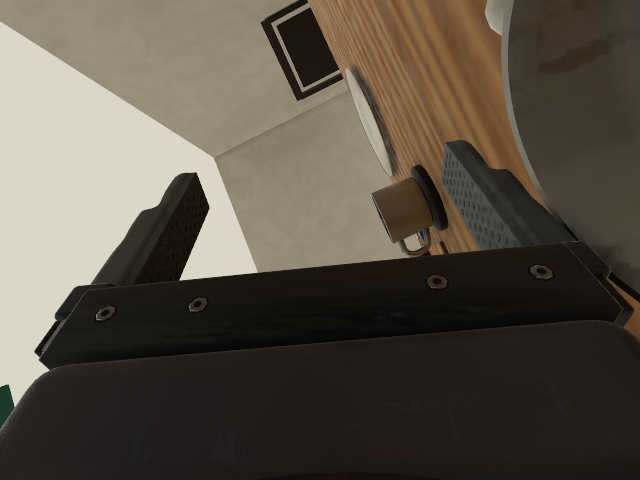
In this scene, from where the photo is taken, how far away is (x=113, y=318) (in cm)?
7.4

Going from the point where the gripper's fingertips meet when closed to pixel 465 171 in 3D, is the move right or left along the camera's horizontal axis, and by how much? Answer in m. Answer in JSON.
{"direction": "right", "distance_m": 0.055}

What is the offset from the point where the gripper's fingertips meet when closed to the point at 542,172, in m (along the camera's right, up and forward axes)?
(0.067, -0.009, -0.056)

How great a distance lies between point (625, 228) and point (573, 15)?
0.058m

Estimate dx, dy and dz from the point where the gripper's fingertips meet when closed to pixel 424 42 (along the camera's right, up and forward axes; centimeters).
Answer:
(10.0, 15.9, 17.1)

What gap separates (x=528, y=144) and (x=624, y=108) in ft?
0.089

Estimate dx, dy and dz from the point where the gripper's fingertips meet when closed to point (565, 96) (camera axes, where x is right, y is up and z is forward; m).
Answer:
(0.071, 0.012, -0.061)

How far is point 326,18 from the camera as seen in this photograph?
2.932 feet

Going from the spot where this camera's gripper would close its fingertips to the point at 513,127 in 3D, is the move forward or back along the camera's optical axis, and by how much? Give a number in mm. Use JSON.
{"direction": "back", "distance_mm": 57}

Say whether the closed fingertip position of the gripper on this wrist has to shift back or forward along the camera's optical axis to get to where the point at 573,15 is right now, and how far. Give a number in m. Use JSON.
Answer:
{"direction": "back", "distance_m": 0.073}

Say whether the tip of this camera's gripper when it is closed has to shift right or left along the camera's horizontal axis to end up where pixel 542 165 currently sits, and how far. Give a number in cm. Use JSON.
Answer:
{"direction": "right", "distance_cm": 6.7}

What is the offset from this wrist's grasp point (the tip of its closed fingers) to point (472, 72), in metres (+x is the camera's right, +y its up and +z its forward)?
(0.116, 0.099, 0.105)

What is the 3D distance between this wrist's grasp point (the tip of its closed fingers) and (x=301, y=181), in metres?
6.842

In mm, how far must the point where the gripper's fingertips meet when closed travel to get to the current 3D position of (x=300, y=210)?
6730

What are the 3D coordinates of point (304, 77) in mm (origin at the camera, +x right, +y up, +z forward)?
(-94, 982, 2101)

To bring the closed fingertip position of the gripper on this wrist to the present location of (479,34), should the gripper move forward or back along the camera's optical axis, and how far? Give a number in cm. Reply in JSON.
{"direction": "forward", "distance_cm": 7.3}

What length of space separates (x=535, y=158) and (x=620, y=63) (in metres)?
0.032

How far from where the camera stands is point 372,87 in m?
0.688

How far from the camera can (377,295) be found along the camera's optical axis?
0.071 m

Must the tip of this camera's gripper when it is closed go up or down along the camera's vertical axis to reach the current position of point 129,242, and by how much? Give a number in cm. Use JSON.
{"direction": "down", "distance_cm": 3.0}
